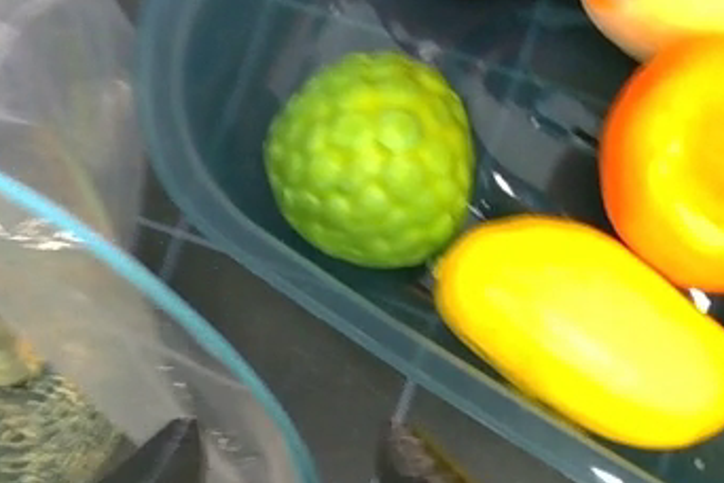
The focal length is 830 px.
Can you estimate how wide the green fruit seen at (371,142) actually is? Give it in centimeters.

7 cm

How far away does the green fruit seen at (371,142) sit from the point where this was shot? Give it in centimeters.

27 cm

